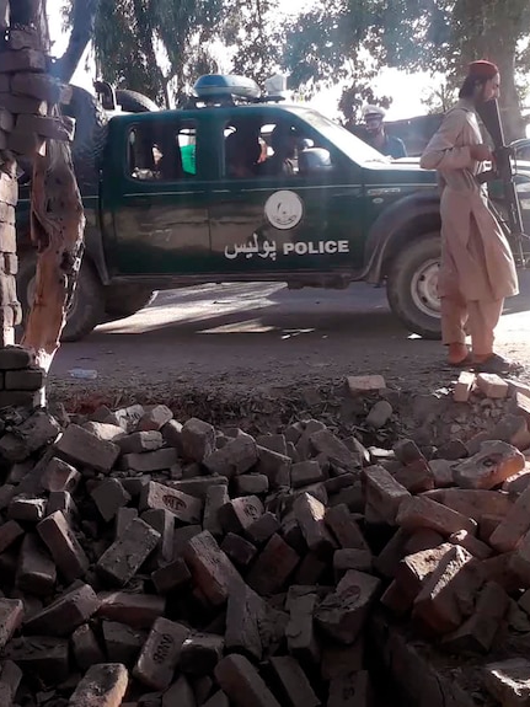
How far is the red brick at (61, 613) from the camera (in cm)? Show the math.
Opposite edges: (26, 634), (91, 586)
Real span ~ 29.4 cm
Span in pixels = sqrt((91 - 26)**2 + (634 - 586)**2) = 81 px
Focal length ~ 930 px
Depth = focal length * real span / span in pixels = 930 * 29.4 / 81 = 337.6 cm
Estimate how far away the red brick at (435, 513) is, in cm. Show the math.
Opposite edges: (398, 509), (476, 525)
Real span ~ 30.6 cm
Span in pixels = sqrt((476 - 398)**2 + (525 - 509)**2) = 80 px
Depth = focal length * real span / span in pixels = 930 * 30.6 / 80 = 355.7 cm
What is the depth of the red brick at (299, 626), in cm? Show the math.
Opposite edges: (307, 592), (307, 660)
Real span ~ 24.2 cm
Span in pixels = 660 - 592 = 68 px
Depth = focal length * real span / span in pixels = 930 * 24.2 / 68 = 331.0 cm
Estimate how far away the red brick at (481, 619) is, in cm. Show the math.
Opposite edges: (501, 585), (453, 651)
Real span ~ 27.4 cm
Span in pixels = sqrt((501 - 453)**2 + (651 - 585)**2) = 82 px
Depth = focal length * real span / span in pixels = 930 * 27.4 / 82 = 310.8 cm
